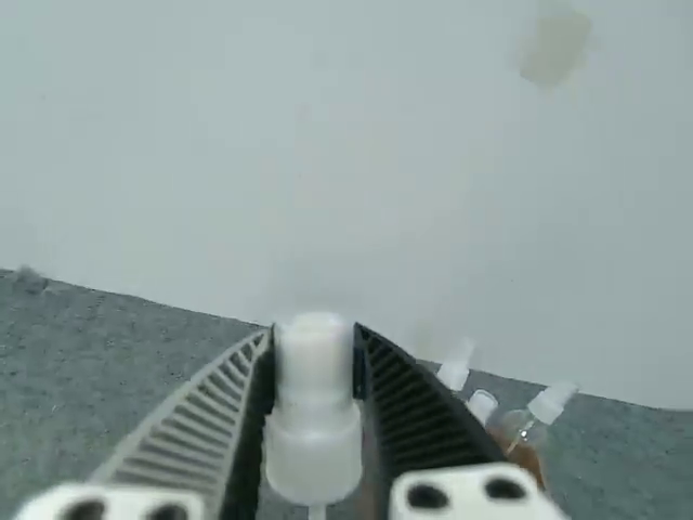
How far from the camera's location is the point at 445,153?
457 millimetres

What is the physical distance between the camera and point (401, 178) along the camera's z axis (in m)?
0.468

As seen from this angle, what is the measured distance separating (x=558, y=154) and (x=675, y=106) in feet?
0.342

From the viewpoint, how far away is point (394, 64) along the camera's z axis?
0.416m

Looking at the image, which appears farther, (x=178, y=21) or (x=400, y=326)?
(x=400, y=326)

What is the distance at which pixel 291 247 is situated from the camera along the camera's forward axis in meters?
0.493

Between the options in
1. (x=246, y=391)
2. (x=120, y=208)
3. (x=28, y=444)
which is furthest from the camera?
(x=120, y=208)

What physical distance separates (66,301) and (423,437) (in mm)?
437

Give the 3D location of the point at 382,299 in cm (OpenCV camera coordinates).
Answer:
(4.1, 3.9, 52.5)

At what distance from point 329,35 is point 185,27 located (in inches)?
4.58

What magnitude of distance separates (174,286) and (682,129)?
0.506 m

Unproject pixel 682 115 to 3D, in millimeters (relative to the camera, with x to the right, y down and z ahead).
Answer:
(303, -133, 439)

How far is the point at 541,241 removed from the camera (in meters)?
0.506

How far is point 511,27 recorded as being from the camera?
15.82 inches

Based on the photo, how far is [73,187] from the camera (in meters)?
0.458

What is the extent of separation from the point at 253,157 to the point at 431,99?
169mm

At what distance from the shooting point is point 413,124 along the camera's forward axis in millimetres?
442

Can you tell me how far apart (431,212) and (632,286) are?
9.63 inches

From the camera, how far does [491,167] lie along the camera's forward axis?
464 millimetres

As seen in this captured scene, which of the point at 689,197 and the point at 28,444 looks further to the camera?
the point at 689,197

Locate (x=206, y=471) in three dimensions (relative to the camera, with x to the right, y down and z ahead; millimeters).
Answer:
(-22, 33, 78)

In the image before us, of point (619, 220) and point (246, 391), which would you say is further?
point (619, 220)

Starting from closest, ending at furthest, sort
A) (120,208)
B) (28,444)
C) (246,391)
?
(246,391)
(28,444)
(120,208)
